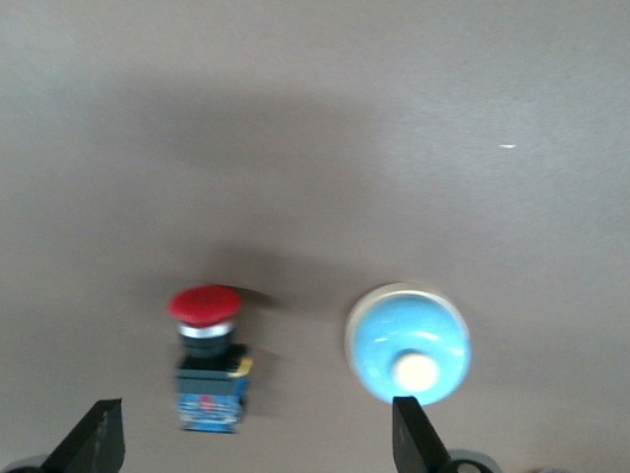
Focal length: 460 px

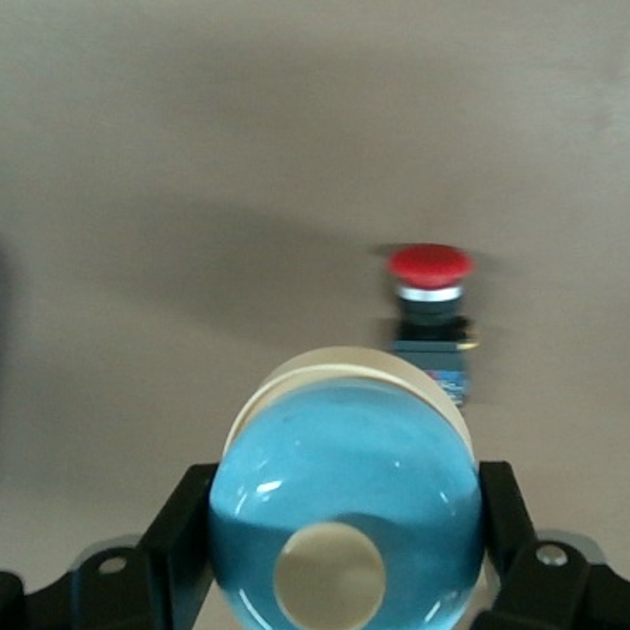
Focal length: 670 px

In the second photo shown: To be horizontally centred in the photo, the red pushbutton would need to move left.
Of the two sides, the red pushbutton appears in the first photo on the left.
